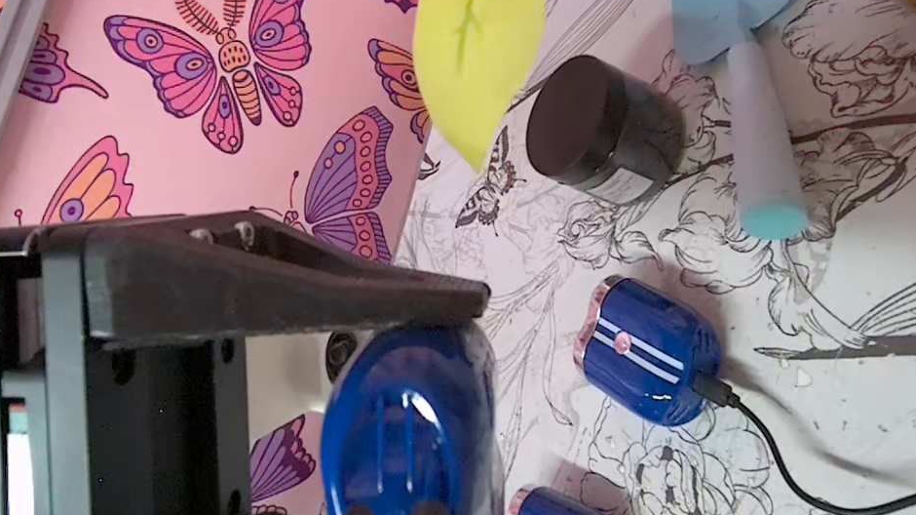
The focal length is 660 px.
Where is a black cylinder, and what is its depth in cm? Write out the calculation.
Pixel: (599, 126)
Endpoints: (536, 99), (674, 168)
Size in pixels = √((674 − 536)² + (168 − 99)²) = 154 px
True size ≈ 8.6 cm
Distance = focal length × true size ÷ size in pixels = 660 × 8.6 ÷ 154 = 36.9 cm
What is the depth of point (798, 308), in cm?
28.8
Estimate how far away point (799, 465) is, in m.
0.267
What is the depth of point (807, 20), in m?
0.327
